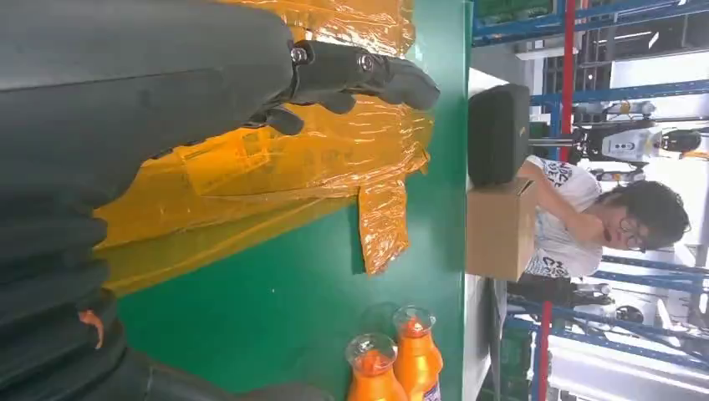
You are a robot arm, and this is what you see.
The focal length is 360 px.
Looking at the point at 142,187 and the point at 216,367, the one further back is the point at 216,367.
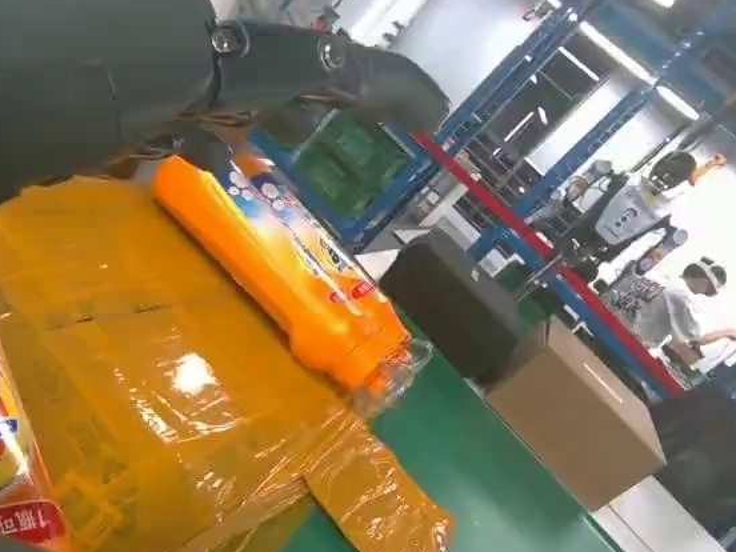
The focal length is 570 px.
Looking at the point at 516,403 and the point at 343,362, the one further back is the point at 516,403.
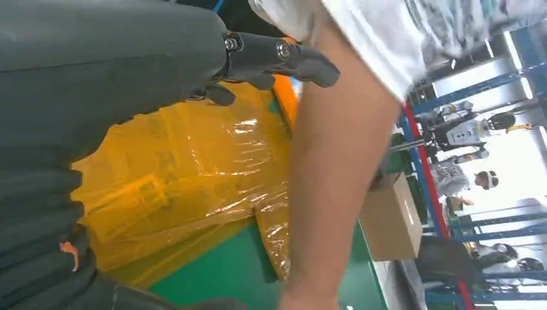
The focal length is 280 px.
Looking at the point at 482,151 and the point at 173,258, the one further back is the point at 482,151.
